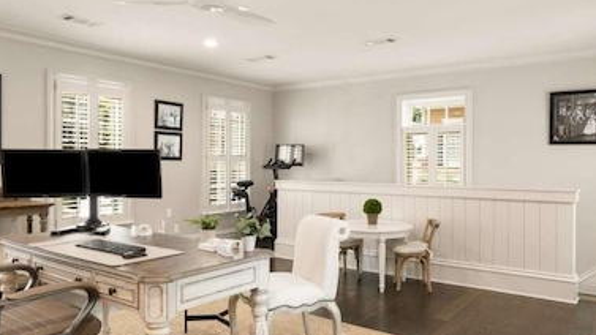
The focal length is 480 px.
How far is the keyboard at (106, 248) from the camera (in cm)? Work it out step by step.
Endpoints: (78, 243), (146, 256)
Physical size ≈ 35.9 cm
Size in pixels = √((146 − 78)² + (256 − 243)²) = 69 px
Depth = focal length × physical size ÷ size in pixels = 480 × 35.9 ÷ 69 = 249.7 cm
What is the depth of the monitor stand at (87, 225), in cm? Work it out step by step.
Endpoints: (50, 232), (109, 232)
Physical size ≈ 37.2 cm
Size in pixels = 109 − 50 = 59 px
Depth = focal length × physical size ÷ size in pixels = 480 × 37.2 ÷ 59 = 302.6 cm
